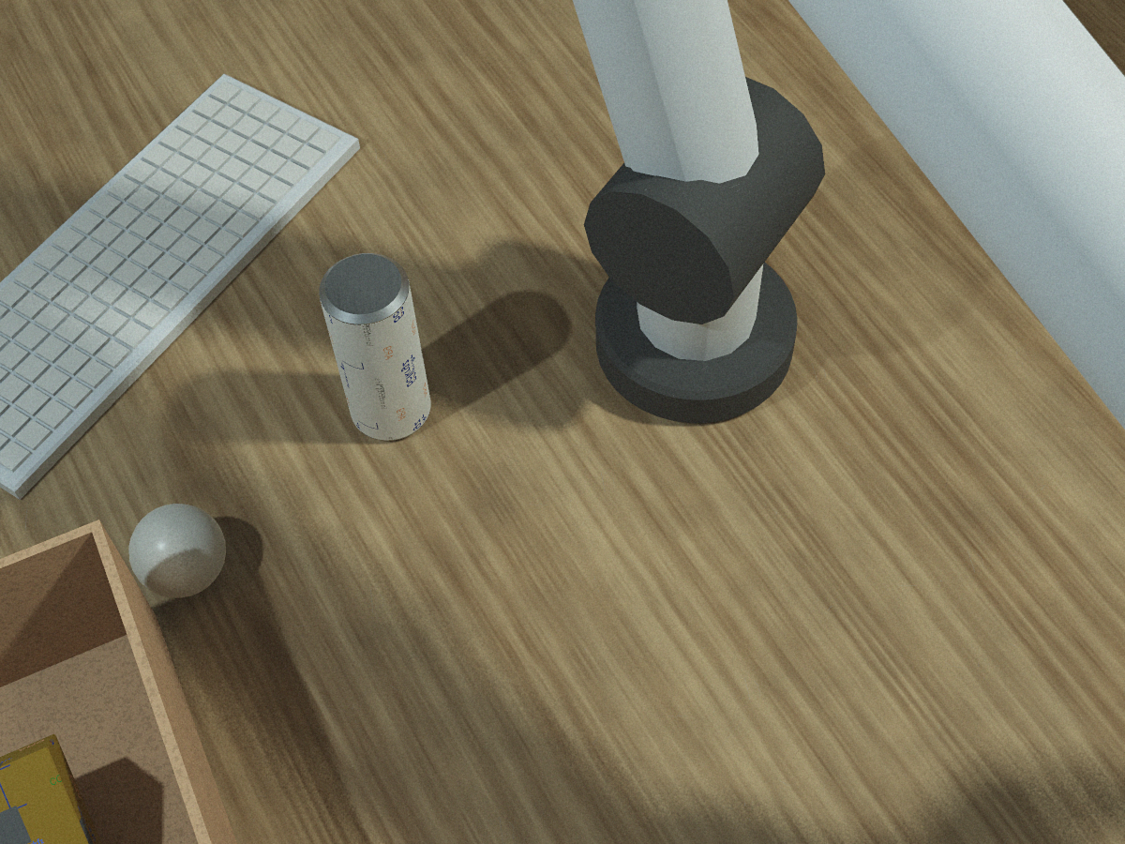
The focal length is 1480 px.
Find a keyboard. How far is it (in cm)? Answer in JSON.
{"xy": [147, 263], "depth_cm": 103.2}
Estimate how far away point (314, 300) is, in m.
1.031
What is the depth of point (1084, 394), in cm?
97.2
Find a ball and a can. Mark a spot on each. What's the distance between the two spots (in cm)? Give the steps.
Ball: at (177, 550), depth ~ 86.6 cm
Can: at (376, 345), depth ~ 87.5 cm
Gap in the image plane ~ 16.7 cm
Depth gap = 87.5 - 86.6 = 0.9 cm
Straight-line distance = sqrt(gap in the image plane**2 + depth gap**2) = sqrt(16.7**2 + 0.9**2) = 16.7 cm
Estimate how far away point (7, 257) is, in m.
1.060
